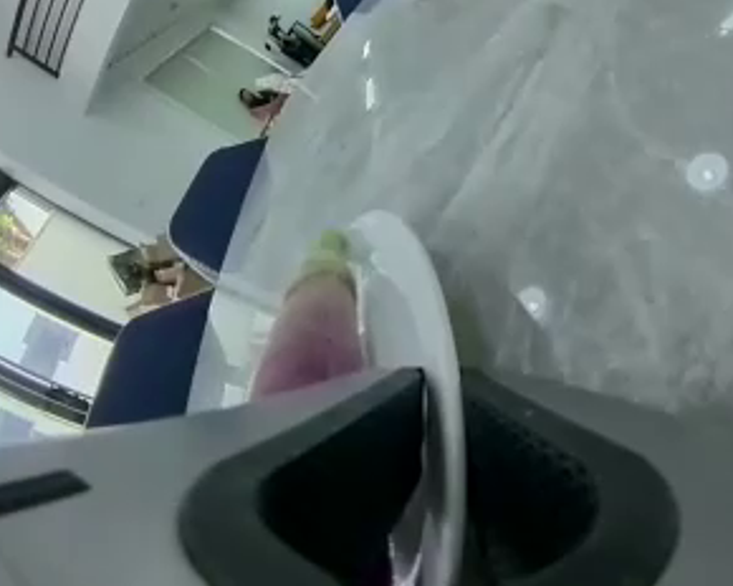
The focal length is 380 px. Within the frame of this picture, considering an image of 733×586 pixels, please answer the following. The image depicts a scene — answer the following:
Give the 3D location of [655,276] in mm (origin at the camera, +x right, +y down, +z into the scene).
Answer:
(74, -1, 82)

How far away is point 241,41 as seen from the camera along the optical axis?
5.833 meters

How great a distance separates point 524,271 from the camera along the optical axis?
12.1 cm

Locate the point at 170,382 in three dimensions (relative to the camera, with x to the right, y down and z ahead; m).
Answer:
(-0.279, 0.135, 0.550)

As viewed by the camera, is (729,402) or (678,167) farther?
(678,167)

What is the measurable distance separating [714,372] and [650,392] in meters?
0.016

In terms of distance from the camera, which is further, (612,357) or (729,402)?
(612,357)

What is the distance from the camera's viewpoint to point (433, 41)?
260 mm

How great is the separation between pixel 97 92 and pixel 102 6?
3.677 feet

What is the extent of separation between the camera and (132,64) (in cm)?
431.0

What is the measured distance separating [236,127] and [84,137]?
2177 mm

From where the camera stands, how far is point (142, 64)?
14.449 feet

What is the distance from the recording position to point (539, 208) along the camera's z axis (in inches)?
4.83

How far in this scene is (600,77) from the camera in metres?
0.112

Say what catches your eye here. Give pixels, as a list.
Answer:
- eggplant (299, 324)
- plate (420, 334)

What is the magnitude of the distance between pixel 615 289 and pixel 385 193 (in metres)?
0.157

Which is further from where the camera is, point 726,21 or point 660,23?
point 660,23

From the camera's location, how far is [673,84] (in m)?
0.086
